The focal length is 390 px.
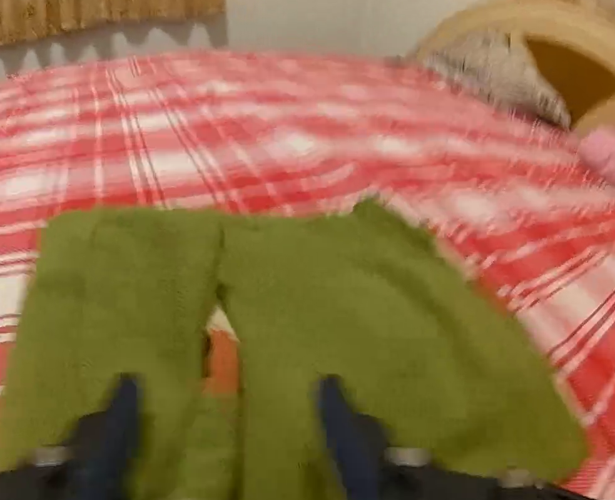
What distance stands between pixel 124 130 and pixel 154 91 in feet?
0.799

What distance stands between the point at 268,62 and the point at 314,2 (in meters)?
1.324

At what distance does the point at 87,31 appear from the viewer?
5.041ft

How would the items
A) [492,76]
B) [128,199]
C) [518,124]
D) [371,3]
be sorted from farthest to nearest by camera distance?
[371,3] > [492,76] > [518,124] > [128,199]

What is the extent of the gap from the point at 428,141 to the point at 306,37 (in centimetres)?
187.7

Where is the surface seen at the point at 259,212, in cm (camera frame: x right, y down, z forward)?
(-4.4, -3.5, 35.4)

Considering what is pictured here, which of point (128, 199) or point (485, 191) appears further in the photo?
point (485, 191)

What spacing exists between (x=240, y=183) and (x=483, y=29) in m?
1.674

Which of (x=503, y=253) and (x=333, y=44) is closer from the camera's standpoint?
(x=503, y=253)

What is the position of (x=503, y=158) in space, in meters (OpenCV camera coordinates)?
(0.398, -0.184, 0.676)

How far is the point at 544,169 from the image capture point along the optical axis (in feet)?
2.321

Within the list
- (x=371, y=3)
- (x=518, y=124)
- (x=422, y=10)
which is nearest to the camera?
(x=518, y=124)

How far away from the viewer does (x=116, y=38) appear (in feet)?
5.384

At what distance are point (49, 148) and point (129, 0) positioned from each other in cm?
167.5

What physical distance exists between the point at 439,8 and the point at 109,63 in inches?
64.38

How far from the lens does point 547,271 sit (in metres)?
0.373

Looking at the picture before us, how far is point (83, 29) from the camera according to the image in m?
1.519

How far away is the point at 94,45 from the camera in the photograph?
1601 mm

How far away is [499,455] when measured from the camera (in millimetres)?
153

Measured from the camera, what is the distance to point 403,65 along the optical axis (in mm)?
1612

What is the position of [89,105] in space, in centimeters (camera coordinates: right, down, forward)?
(-38.8, -28.2, 59.2)

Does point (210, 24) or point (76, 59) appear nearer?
point (76, 59)

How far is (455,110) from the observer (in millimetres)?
944
